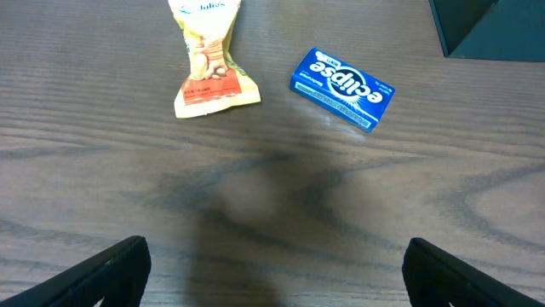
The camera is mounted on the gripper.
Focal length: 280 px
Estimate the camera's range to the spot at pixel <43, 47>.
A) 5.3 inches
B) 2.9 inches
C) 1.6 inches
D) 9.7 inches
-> D
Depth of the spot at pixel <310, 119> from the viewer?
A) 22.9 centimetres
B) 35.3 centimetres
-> A
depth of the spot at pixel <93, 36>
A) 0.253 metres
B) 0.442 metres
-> A
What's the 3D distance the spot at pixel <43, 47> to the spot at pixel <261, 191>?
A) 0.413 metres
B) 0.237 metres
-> B
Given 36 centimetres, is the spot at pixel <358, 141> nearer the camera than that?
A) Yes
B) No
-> A
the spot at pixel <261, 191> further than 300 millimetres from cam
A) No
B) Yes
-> A
